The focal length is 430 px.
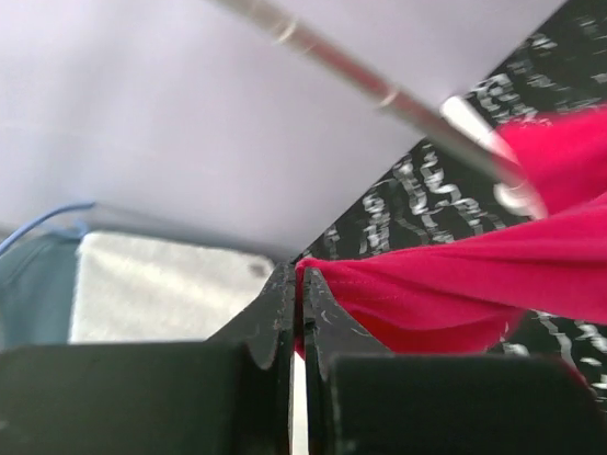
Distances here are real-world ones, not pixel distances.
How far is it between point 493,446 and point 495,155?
44.9 centimetres

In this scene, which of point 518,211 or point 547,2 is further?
point 547,2

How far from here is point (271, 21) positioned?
0.282 metres

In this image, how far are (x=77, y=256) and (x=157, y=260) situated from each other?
97 mm

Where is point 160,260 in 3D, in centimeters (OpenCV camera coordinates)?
(-19.4, 4.4, 58.3)

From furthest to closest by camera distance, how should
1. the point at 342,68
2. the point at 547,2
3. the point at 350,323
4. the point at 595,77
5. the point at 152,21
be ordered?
the point at 547,2
the point at 595,77
the point at 152,21
the point at 342,68
the point at 350,323

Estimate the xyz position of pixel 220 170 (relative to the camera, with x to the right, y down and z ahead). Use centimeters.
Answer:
(-11.6, -8.0, 59.9)

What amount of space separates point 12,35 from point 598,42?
2.097 feet

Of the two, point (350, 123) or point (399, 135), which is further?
point (399, 135)

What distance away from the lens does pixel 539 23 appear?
55.3 centimetres

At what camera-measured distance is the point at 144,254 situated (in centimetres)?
57.1

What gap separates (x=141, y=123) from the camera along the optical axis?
20.43 inches

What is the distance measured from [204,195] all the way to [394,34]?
0.338 meters

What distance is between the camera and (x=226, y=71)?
498 mm

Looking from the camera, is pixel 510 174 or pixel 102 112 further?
pixel 102 112

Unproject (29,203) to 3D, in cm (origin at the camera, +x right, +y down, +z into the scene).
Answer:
(-36.1, -3.2, 56.1)

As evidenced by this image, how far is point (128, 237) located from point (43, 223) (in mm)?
101

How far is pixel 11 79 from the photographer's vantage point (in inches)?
17.61

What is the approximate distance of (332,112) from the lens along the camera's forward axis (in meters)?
0.577

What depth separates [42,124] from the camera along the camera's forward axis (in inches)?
19.28

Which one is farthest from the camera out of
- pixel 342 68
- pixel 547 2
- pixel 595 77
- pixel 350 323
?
pixel 547 2

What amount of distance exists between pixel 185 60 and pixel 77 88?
0.123m

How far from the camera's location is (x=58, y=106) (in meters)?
0.480
